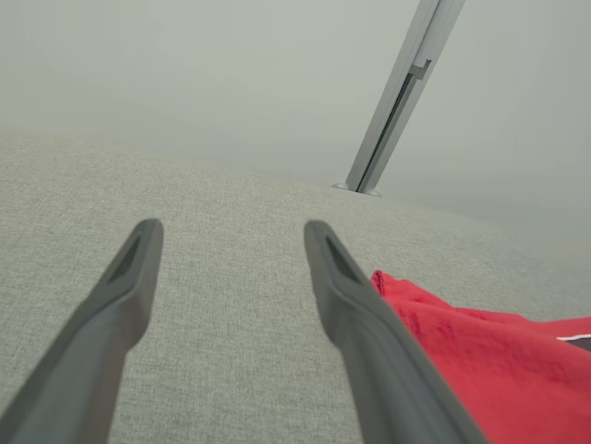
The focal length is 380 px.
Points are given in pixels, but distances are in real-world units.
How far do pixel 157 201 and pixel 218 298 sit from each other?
0.420ft

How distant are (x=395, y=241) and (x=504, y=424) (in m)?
0.192

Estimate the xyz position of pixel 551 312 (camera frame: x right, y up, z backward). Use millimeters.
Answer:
(218, -77, -350)

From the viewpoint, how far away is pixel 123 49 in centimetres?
62.1

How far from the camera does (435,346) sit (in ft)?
0.774

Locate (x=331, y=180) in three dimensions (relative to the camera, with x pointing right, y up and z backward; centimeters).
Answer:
(7.2, 8.7, -79.2)

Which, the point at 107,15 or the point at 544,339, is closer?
the point at 544,339

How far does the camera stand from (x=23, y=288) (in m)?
0.213

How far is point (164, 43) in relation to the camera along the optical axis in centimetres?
62.3

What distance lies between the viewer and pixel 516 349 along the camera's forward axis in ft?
0.785

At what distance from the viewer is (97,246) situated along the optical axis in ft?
0.850

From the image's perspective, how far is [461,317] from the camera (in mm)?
243

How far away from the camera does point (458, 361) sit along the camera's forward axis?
23.5 cm

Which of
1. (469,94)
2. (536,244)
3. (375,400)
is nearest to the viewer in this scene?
(375,400)

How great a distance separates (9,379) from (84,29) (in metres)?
0.634

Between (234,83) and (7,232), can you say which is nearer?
(7,232)

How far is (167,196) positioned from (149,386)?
0.193 meters

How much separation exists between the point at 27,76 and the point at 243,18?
41.9 cm

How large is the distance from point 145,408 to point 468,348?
0.184 m

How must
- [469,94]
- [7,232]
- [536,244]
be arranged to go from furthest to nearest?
[469,94] > [536,244] > [7,232]

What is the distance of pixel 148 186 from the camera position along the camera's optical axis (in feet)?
1.150

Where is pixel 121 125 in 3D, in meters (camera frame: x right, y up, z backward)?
(-0.339, 0.189, -0.698)
